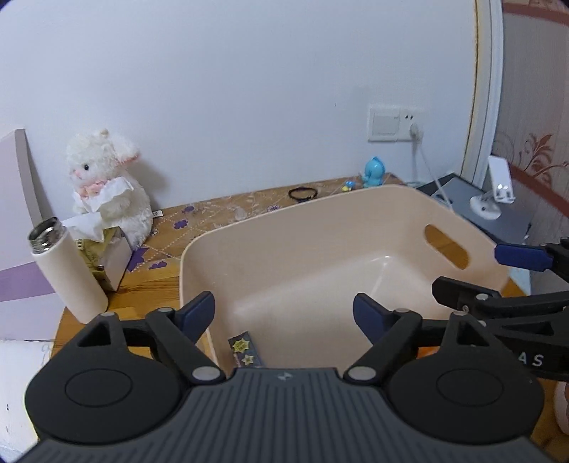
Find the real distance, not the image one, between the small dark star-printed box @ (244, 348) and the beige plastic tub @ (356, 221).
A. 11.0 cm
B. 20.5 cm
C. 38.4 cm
B
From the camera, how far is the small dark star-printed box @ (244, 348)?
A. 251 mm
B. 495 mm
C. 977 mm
A
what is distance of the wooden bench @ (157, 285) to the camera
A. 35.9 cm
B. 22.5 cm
A
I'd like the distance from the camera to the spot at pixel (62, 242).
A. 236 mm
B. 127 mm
A
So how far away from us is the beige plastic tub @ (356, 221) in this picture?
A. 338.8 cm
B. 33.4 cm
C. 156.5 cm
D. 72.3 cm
B
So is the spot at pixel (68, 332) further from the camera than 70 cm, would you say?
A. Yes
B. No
B
